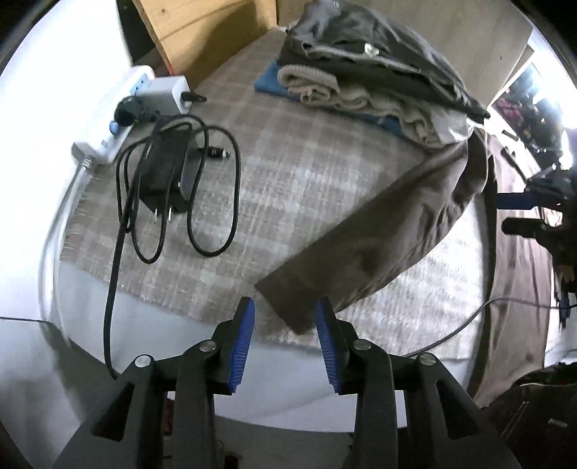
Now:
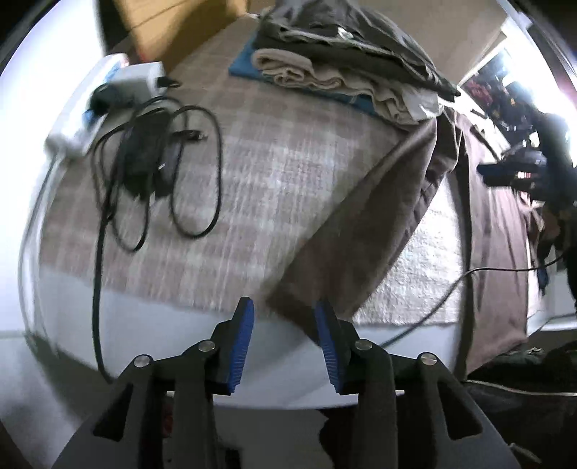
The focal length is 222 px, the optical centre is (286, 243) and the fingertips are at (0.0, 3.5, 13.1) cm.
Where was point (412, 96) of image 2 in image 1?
[440, 117]
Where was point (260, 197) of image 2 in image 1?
[277, 220]
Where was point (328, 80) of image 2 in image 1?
[355, 99]
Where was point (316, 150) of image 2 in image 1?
[339, 173]
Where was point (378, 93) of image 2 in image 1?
[406, 114]
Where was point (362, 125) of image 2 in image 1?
[390, 148]
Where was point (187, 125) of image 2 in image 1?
[208, 142]
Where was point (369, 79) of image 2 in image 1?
[397, 99]
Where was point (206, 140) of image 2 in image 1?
[228, 158]
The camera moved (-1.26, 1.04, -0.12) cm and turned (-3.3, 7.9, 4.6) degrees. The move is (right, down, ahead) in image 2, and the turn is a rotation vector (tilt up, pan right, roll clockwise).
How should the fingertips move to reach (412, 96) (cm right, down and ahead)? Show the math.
Same point in image 1: (440, 117)
Lens distortion: too large to triangulate
Depth ≈ 18.5 cm
Right of the camera ≈ 14.6 cm
Down from the camera ≈ -17.2 cm
From the fingertips = (right, down, depth) − fingertips = (14.6, -17.2, 18.5) − (0.0, 3.5, 13.1) = (14.6, -20.7, 5.4) cm
Between the fingers? no
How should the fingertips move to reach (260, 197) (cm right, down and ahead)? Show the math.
Same point in image 1: (277, 220)
Lens distortion: small
Corrected for the turn = (277, 220) rotated by (3.3, -7.9, -4.6) degrees = (243, 209)
Shift in x = 243 − 260 = -17 px
Pixels from centre = 243 − 286 = -43 px
Depth = (focal length × move right − pixels from centre × move ahead) / shift = (222 × (-1.26) − (-43) × (-0.12)) / (-17) = (-279.72 − 5.16) / (-17) = -284.88 / (-17) = 16.8 cm
Right of the camera ≈ -2.1 cm
Down from the camera ≈ -3.6 cm
From the fingertips = (right, down, depth) − fingertips = (-2.1, -3.6, 16.8) − (0.0, 3.5, 13.1) = (-2.1, -7.1, 3.7) cm
Between the fingers? no
